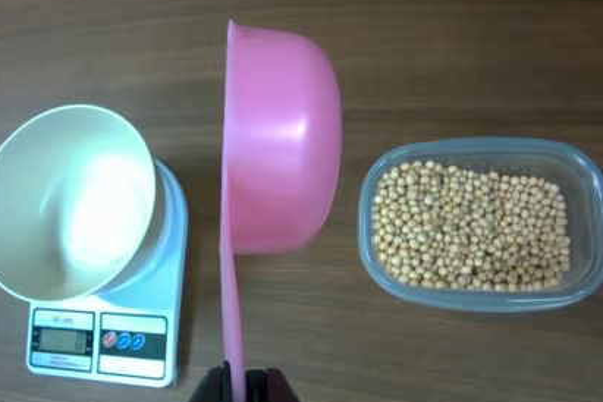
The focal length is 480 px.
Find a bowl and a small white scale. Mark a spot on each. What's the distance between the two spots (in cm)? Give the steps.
Bowl: pixel (546, 159), depth ≈ 33.4 cm
Small white scale: pixel (101, 338), depth ≈ 43.5 cm
Difference in the image plane ≈ 37.6 cm
Depth difference = 43.5 - 33.4 = 10.1 cm
Distance = sqrt(difference in the image plane^2 + depth difference^2) = sqrt(37.6^2 + 10.1^2) = 38.9 cm
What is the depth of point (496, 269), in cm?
34.6
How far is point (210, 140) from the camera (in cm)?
47.9
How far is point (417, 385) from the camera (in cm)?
37.6
